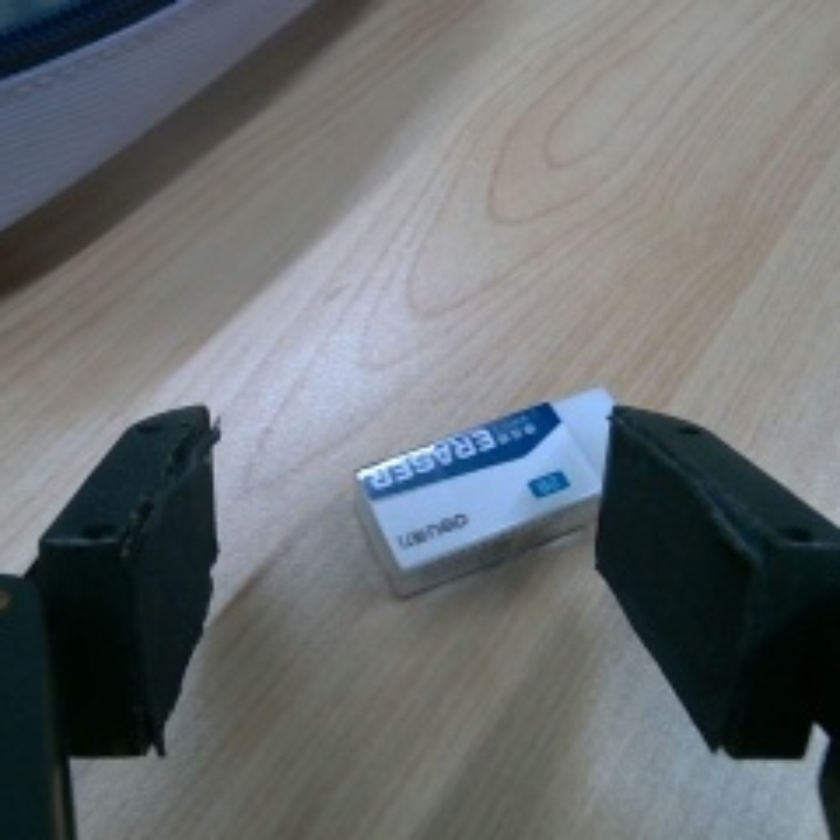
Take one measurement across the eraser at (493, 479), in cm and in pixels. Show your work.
Physical size ≈ 2.0 cm
Edge pixels: (474, 427), (520, 552)
Apparent size = √((520 - 474)² + (552 - 427)²) = 133 px
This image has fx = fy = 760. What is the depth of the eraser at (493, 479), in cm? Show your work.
Distance = focal length × physical size / apparent size = 760 × 2.0 / 133 = 11.4 cm
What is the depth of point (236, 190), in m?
0.16
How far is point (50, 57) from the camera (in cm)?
10.9
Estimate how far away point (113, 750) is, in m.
0.07
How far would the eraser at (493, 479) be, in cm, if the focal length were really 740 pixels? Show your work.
Distance = focal length × physical size / apparent size = 740 × 2.0 / 133 = 11.1 cm
